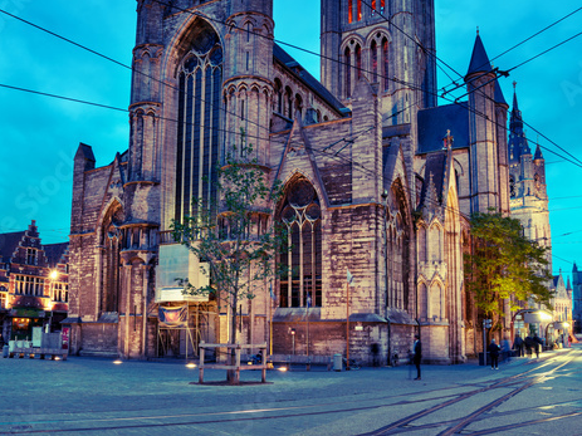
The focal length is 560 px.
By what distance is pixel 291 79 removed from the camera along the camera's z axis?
1427 inches

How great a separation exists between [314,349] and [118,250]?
14767 millimetres

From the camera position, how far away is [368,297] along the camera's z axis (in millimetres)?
25202

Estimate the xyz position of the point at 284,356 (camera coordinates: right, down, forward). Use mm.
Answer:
(-290, 6284, 25021)

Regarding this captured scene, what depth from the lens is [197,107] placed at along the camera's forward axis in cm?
3380

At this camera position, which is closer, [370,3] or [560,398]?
[560,398]

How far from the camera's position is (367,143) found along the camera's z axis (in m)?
26.8

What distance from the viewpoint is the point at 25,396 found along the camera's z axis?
11.9m

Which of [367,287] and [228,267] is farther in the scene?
[367,287]

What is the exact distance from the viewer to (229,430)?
7.85 meters

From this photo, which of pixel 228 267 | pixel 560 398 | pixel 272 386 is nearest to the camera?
pixel 560 398

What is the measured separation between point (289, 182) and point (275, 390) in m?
16.0

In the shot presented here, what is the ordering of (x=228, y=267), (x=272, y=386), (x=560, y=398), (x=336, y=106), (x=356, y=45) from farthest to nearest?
(x=356, y=45) → (x=336, y=106) → (x=228, y=267) → (x=272, y=386) → (x=560, y=398)

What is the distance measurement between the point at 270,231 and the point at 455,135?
30960mm

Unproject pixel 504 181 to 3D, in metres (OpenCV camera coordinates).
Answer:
(19.59, -3.20, 52.38)

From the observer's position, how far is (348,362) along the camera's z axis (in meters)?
24.1

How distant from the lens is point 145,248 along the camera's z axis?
3142 cm

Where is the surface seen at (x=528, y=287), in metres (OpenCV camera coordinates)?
(15.21, 4.49, 35.91)

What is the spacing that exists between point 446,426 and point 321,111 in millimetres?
34340

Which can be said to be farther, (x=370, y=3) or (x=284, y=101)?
(x=370, y=3)

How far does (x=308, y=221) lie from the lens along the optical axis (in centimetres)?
2791

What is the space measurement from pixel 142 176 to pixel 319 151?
10.6m

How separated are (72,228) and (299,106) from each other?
54.3 ft
